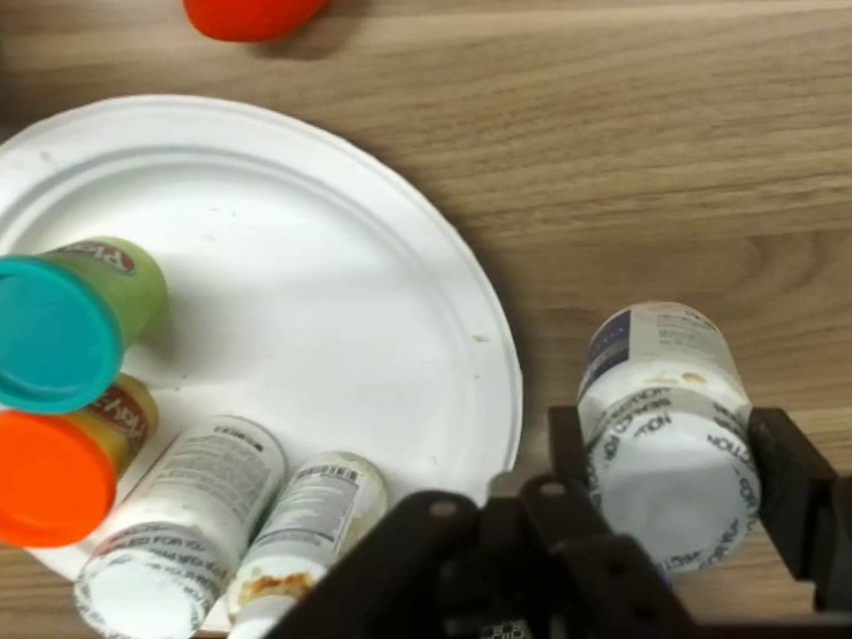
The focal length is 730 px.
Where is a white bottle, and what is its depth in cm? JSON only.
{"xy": [666, 365], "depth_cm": 17.2}
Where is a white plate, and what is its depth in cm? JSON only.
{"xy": [322, 290], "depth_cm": 27.5}
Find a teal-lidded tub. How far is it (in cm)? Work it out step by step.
Pixel: (35, 334)
Opposite edges: (41, 253), (72, 411)
Apparent size = sqrt((72 - 41)^2 + (411 - 253)^2) = 161 px
Actual size: about 5.0 cm
Distance from the camera = focal length * actual size / apparent size = 730 * 5.0 / 161 = 22.7 cm
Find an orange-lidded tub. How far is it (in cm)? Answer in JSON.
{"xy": [35, 480], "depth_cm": 24.3}
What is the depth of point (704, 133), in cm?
25.9
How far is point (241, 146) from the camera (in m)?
0.236
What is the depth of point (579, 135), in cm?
25.8
